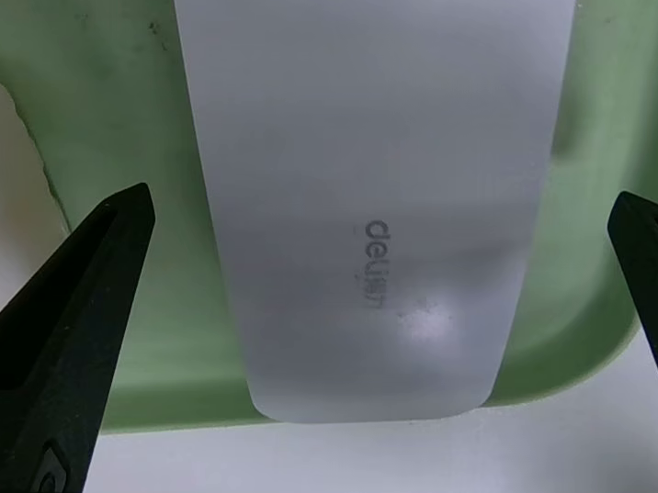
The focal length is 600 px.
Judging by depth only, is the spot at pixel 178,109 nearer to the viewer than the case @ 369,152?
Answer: No.
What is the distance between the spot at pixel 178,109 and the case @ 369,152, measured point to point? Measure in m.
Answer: About 0.048 m.
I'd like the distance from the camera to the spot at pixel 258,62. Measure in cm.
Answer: About 9.6 cm.
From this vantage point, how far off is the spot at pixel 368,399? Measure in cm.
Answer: About 15.0 cm.
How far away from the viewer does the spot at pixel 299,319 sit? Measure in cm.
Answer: About 13.0 cm.
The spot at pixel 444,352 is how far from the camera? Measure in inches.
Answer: About 5.5 in.
